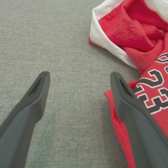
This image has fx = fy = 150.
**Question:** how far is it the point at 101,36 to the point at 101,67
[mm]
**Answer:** Roughly 37 mm in a straight line.

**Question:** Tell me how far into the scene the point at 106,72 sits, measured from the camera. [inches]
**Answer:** Looks like 6.8 in.

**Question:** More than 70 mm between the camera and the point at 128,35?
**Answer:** yes

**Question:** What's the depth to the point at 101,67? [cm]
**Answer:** Roughly 17.6 cm.

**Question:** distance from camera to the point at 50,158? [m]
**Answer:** Close to 0.117 m.

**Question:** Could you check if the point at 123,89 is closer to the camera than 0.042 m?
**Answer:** no

